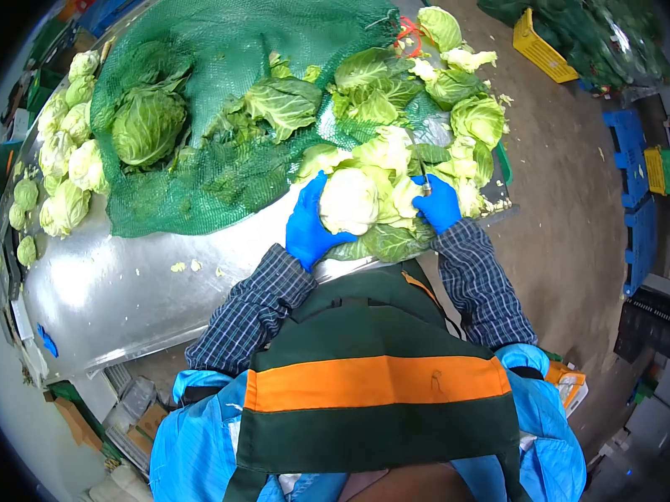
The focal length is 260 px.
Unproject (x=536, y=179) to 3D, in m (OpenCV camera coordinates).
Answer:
(1.314, -0.493, 1.272)

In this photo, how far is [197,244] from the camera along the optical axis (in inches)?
20.67

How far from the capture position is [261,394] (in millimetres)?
191

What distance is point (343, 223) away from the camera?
1.418ft

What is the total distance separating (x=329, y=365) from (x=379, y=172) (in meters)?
0.366

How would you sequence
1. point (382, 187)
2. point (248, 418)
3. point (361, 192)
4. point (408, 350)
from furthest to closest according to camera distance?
1. point (382, 187)
2. point (361, 192)
3. point (408, 350)
4. point (248, 418)

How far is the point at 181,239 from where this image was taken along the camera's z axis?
516 millimetres

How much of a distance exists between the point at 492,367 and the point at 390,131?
43.0 cm

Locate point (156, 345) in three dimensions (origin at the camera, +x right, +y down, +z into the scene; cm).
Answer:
(-46.0, 23.3, 50.7)

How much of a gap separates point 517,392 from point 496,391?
0.160ft

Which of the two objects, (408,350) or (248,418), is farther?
(408,350)

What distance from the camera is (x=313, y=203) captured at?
0.401m

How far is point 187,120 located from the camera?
0.454 meters

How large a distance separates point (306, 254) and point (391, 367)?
0.837ft

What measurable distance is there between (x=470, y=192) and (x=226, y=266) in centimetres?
53.4

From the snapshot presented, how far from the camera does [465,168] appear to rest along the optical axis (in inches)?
18.50

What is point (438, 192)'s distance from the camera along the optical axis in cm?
41.7

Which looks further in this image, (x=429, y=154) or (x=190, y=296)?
(x=190, y=296)

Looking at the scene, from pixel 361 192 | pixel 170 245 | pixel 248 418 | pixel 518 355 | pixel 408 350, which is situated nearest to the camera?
pixel 248 418

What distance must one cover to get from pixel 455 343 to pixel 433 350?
31mm

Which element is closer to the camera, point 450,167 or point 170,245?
point 450,167

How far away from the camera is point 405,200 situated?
1.498 ft

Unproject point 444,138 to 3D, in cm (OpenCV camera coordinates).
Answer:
(23.7, -25.2, 49.5)
